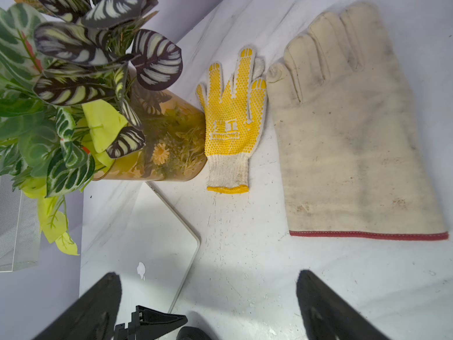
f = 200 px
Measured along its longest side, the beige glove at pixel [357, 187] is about 0.242 meters.
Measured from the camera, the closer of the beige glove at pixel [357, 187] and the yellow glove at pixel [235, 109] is the beige glove.
